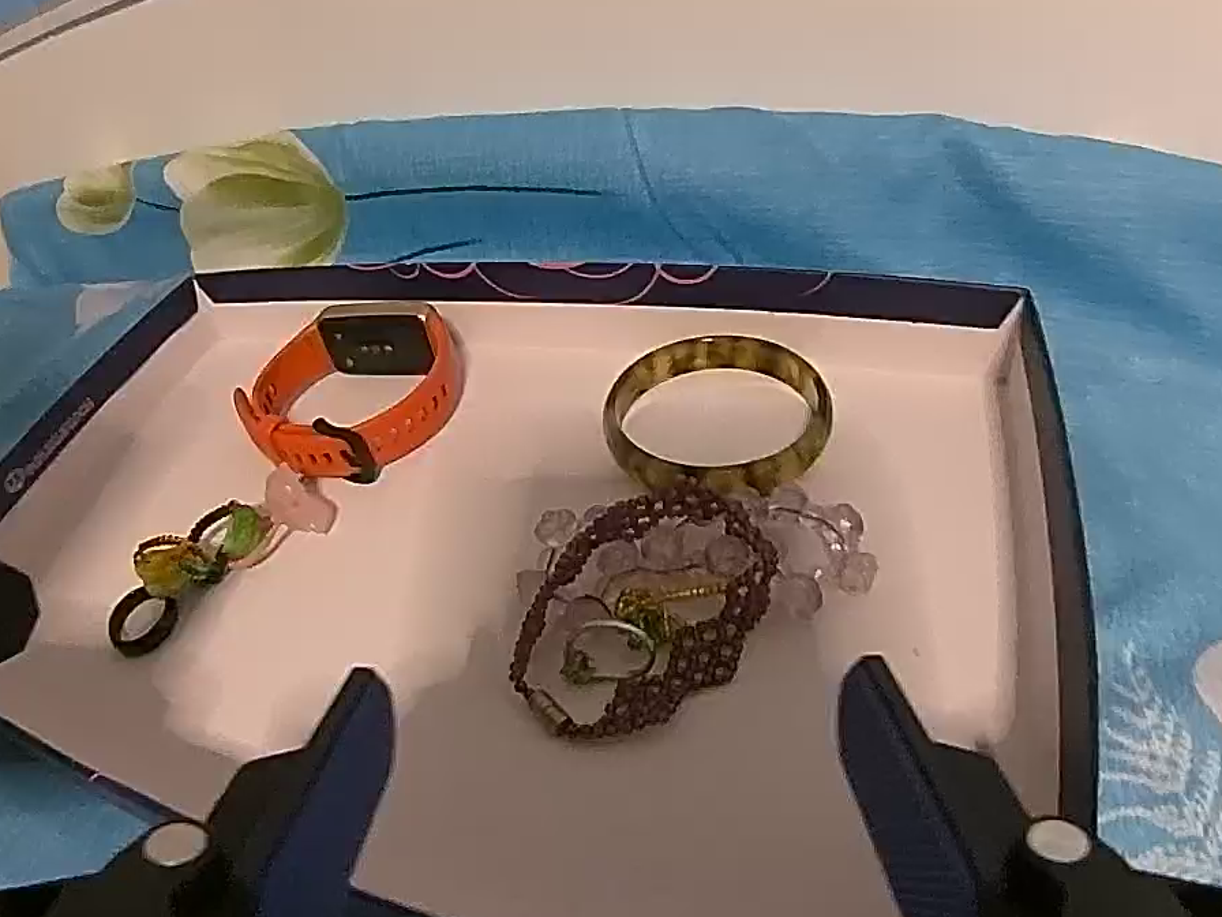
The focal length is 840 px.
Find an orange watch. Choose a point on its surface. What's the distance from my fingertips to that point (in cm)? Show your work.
Where the fingertips would meet: at (619, 700), depth ≈ 12.9 cm
Orange watch: at (352, 336), depth ≈ 26.1 cm
Forward = object depth − fingertip depth = 26.1 − 12.9 = 13.2 cm
Right of the fingertips ≈ -8.5 cm
Down from the fingertips ≈ -8.0 cm
Total distance = √(forward² + right² + down²) = √(13.2² + (-8.5)² + (-8.0)²) = 17.6 cm
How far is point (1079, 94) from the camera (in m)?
0.247
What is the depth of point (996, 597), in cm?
17.5
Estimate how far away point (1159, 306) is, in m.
0.252
